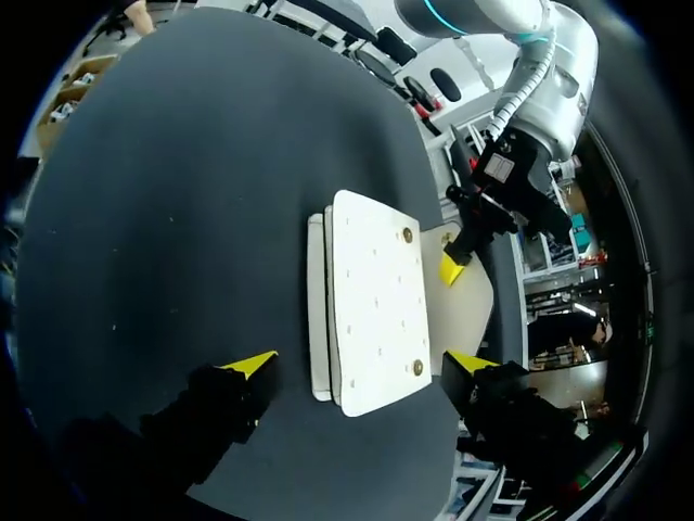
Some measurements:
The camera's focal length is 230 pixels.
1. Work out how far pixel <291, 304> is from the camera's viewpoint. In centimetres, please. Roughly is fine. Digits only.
21
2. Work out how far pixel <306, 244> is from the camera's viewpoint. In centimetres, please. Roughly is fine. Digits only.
23
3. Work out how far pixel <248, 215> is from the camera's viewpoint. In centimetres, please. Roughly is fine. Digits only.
19
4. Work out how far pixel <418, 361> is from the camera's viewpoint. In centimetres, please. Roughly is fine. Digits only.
23
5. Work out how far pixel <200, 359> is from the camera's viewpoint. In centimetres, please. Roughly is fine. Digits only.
14
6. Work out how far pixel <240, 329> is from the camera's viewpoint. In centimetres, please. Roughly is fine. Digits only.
17
